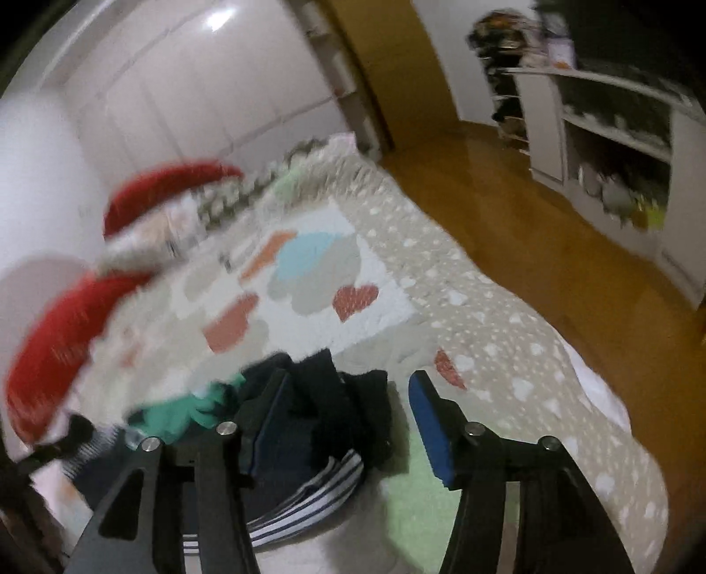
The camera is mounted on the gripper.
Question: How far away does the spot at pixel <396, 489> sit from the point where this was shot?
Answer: Approximately 12.9 centimetres

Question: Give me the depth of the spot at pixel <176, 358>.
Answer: Approximately 32.3 centimetres

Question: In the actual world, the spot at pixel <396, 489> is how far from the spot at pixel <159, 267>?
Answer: Approximately 85.0 centimetres

